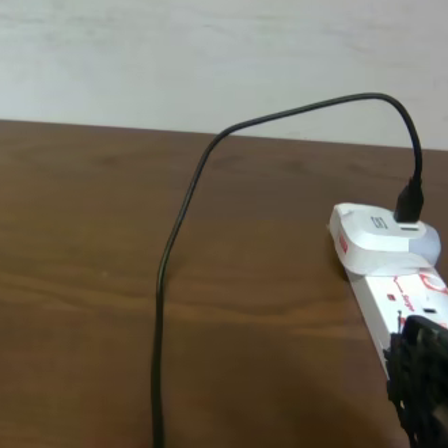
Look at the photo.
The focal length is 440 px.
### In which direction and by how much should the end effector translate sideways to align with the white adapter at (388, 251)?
6.3 inches to the right

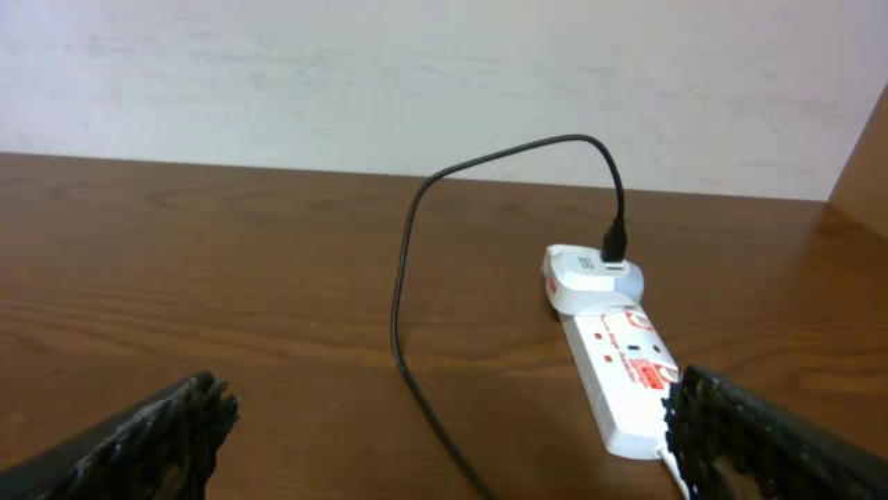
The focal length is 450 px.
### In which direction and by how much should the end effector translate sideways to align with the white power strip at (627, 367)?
4.9 inches to the right

